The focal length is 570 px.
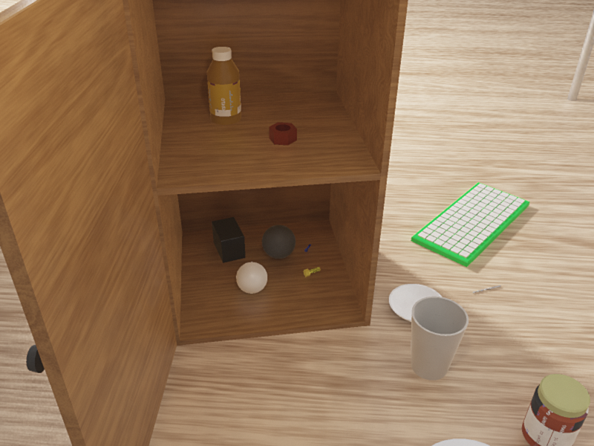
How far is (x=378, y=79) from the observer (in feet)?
2.610

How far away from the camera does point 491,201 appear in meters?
1.306

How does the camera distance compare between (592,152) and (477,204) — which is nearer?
(477,204)

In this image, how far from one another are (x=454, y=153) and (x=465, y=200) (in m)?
0.262

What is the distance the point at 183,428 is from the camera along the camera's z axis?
2.699ft

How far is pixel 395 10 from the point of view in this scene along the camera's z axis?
701mm

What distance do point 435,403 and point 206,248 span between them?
1.761 feet

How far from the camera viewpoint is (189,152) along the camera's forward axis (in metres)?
0.865

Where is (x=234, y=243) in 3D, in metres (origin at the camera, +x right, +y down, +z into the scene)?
(-0.121, 0.039, 1.100)

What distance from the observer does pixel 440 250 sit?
115.5 cm

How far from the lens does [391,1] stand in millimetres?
713

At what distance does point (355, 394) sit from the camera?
2.872 ft

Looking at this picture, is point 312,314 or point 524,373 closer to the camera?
point 524,373

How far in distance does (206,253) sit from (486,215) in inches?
24.25

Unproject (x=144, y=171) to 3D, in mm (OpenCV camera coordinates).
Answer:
(-197, -67, 736)

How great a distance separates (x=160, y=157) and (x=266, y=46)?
30.3 cm

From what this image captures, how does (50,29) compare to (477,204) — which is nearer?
(50,29)
